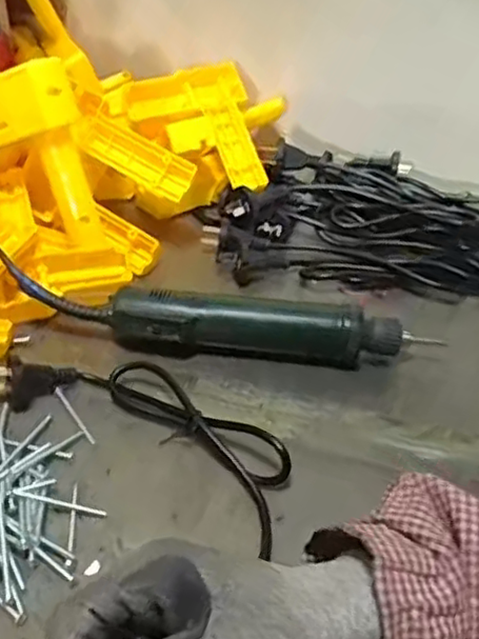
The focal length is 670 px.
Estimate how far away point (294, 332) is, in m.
0.49
